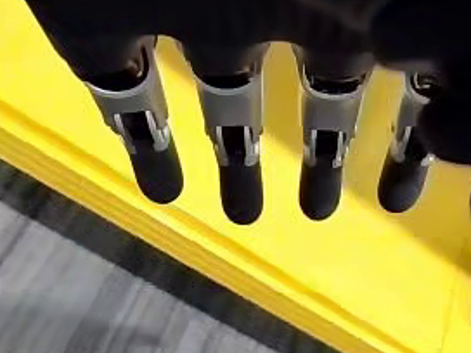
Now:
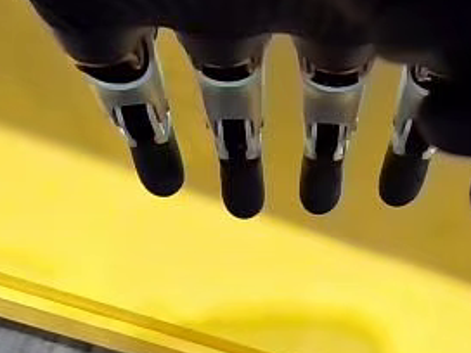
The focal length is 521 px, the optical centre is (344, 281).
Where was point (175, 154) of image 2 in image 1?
on the gripper
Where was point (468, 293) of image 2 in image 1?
[405, 240]
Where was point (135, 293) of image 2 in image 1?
[119, 158]
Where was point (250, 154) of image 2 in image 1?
on the gripper
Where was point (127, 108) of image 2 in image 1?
on the gripper
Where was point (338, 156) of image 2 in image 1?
on the gripper
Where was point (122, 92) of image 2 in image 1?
on the gripper
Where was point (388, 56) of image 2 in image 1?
on the gripper
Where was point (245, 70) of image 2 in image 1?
on the gripper
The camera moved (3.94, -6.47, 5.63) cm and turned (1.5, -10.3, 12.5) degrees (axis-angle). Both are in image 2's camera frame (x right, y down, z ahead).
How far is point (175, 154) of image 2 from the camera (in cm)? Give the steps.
Same point in image 1: it moves with the camera, so can't triangulate
Depth by eye ≈ 16.3 cm
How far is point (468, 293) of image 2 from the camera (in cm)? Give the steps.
Same point in image 1: (405, 240)
Lens distortion: small
Without the rotation = (405, 240) rotated by (-1.5, 10.3, -12.5) degrees = (493, 229)
Shift in y = 229 - 293 = -64 px
Pixels from centre = 229 - 281 = -52 px
Depth = (focal length * move down - pixels from centre * move ahead) / shift = (521 * (-6.47) - (-52) * 5.63) / (-64) = (-3370.87 - (-292.76)) / (-64) = -3078.11 / (-64) = 48.1 cm
